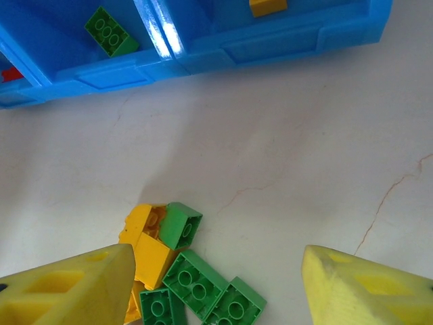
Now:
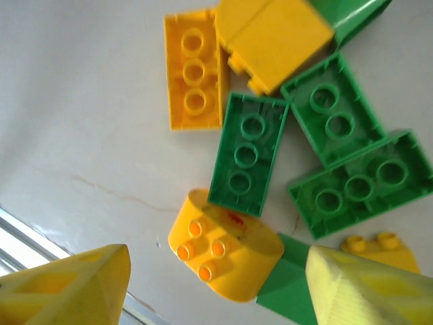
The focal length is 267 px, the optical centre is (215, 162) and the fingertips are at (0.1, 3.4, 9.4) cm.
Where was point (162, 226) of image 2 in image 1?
out of view
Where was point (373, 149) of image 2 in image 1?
[219, 299]
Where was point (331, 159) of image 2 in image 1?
[203, 313]
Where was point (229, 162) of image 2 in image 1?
out of view
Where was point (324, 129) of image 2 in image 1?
[193, 296]
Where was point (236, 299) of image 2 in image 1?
out of view
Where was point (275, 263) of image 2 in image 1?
out of view
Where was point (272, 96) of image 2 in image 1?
[159, 287]
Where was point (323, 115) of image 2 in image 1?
[188, 288]
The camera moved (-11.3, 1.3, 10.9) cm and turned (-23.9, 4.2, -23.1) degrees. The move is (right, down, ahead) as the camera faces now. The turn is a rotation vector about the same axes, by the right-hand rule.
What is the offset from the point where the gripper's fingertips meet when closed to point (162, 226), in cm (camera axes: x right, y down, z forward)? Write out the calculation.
In image 1: out of view, so can't triangulate
Estimated depth ≈ 19.2 cm
Right of the camera = (x − centre x) × depth ÷ focal length = (162 − 215) × 19.2 ÷ 267 = -3.8 cm
Down from the camera = (y − centre y) × depth ÷ focal length = (226 − 162) × 19.2 ÷ 267 = 4.6 cm
From the fingertips = (right, down, depth) − fingertips = (-3.8, 4.6, 19.2) − (0.1, 3.4, 9.4) = (-3.9, 1.2, 9.8) cm
Between the fingers? no
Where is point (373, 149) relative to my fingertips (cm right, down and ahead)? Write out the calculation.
In image 1: (219, 299)
Lens distortion: small
Without the rotation = (219, 299) rotated by (23.9, -4.2, 23.1) degrees = (173, 168)
Disparity in x = 173 − 373 = -200 px
Pixels from centre = 173 − 215 = -42 px
Depth = (focal length × move right − pixels from centre × move ahead) ÷ disparity = (267 × (-11.3) − (-42) × 10.9) ÷ (-200) = (-3017.1 − (-457.8)) ÷ (-200) = -2559.3 ÷ (-200) = 12.8 cm
Right of the camera = (x − centre x) × depth ÷ focal length = (373 − 215) × 12.8 ÷ 267 = 7.6 cm
Down from the camera = (y − centre y) × depth ÷ focal length = (149 − 162) × 12.8 ÷ 267 = -0.6 cm
From the fingertips = (right, down, depth) − fingertips = (7.6, -0.6, 12.8) − (0.1, 3.4, 9.4) = (7.5, -4.0, 3.4) cm
Between the fingers? no
